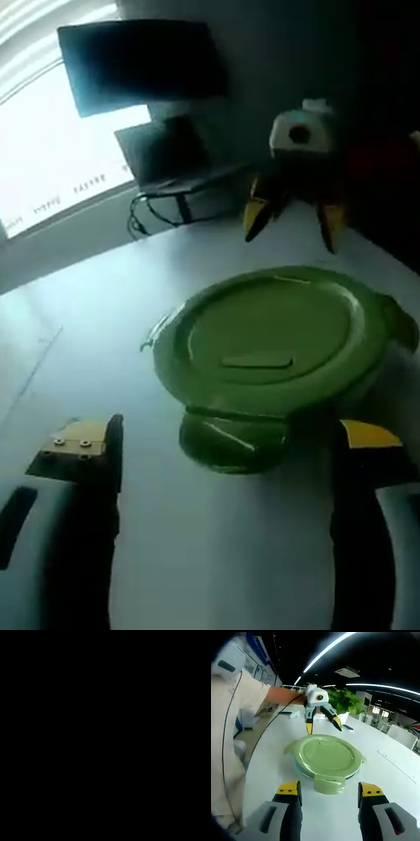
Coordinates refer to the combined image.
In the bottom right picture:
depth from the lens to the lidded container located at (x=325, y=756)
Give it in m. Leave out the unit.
0.20
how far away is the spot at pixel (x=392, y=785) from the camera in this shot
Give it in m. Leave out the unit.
0.19
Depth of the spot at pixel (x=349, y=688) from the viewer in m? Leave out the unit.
5.21
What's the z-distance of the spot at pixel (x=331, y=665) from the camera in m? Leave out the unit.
3.24
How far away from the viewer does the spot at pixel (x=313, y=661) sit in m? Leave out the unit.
3.07
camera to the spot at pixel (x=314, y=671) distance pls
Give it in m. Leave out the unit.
4.31
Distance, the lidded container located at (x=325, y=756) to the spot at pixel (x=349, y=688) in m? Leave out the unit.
6.34
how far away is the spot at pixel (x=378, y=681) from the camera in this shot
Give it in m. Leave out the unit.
2.89
